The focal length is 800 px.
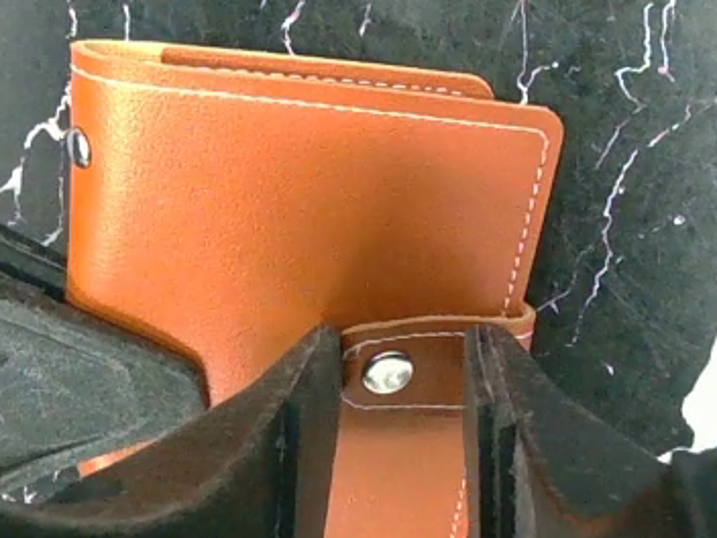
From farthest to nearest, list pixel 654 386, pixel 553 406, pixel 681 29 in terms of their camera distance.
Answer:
pixel 654 386
pixel 681 29
pixel 553 406

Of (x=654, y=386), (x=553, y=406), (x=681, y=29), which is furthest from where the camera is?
(x=654, y=386)

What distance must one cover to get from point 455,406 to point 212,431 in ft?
0.24

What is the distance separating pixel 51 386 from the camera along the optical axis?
0.14 m

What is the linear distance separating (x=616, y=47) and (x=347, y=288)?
0.06 m

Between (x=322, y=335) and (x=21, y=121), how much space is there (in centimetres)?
9.9

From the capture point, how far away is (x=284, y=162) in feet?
0.43

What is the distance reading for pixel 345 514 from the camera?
0.17 m

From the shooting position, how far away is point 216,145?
13.0 centimetres

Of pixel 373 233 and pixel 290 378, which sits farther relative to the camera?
pixel 373 233

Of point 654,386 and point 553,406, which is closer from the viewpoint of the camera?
point 553,406

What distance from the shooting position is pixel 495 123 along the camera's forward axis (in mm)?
134

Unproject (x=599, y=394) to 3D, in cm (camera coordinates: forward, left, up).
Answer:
(15.8, -4.9, -2.5)

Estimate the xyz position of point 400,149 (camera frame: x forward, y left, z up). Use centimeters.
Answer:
(13.4, -0.7, 2.0)

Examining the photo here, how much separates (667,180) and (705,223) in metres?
0.01

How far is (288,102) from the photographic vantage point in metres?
0.13

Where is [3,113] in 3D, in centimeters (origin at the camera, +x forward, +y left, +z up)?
(19.2, 8.1, 3.6)

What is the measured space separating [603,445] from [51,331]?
93 mm

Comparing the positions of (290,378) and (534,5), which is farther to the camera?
(534,5)

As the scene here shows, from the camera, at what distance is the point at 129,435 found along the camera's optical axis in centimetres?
14.9

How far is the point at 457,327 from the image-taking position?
148 millimetres

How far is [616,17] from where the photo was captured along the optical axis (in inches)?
5.15
